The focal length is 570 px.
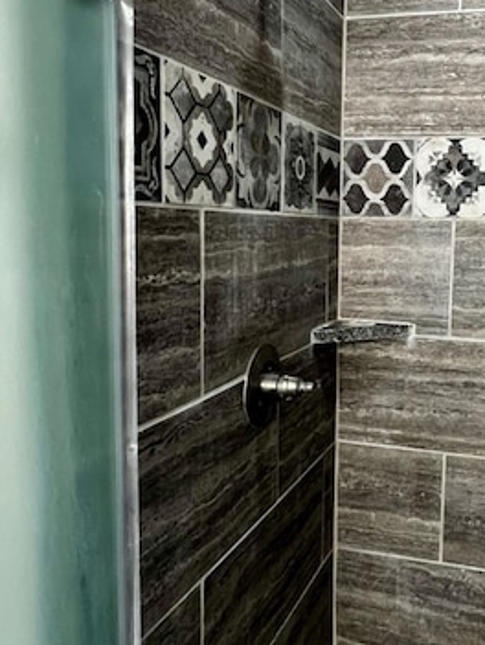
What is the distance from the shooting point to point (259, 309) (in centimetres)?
100

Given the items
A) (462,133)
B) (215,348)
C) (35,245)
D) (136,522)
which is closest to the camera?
(35,245)

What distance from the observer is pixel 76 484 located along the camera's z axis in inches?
23.2

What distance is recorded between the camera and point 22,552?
1.78ft

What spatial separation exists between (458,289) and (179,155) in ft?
2.42

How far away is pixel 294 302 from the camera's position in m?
1.13

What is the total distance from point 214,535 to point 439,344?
25.9 inches

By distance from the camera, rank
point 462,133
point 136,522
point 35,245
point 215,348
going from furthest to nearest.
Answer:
point 462,133
point 215,348
point 136,522
point 35,245

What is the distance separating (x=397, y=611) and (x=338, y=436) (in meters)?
0.44

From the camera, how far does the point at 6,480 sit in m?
0.52

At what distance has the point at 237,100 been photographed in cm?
89

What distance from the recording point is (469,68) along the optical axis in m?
1.13

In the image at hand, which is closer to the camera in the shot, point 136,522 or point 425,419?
point 136,522

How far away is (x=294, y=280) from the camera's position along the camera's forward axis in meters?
1.12

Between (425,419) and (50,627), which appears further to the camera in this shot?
(425,419)

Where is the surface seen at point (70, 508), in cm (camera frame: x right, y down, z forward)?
(-14, 17, 59)

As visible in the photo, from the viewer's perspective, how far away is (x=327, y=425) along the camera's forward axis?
135cm

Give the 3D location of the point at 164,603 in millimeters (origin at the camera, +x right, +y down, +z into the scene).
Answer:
(-83, 357, 805)

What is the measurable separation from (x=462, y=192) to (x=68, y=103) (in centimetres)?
90

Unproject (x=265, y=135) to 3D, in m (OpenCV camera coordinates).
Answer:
(0.05, -0.33, 0.97)

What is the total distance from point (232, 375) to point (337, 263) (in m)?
0.53

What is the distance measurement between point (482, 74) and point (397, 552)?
1127 millimetres
